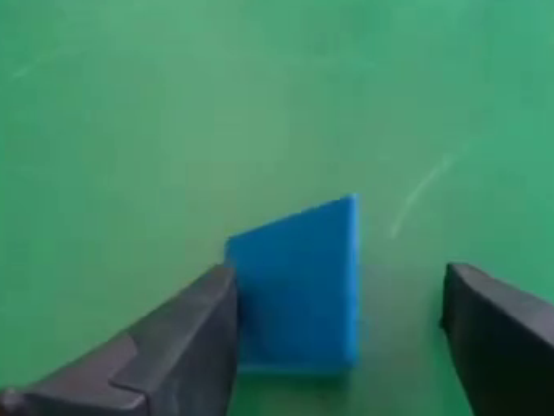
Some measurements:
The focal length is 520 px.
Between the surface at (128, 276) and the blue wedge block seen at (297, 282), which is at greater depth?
The surface at (128, 276).
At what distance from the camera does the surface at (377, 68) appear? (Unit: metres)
Approximately 0.138m.
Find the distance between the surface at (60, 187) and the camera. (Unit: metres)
Approximately 0.135m.
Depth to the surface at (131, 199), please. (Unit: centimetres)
Approximately 13.2cm.
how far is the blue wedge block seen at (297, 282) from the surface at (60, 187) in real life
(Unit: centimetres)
Approximately 6.9cm.
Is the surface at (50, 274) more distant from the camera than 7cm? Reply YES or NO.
YES.
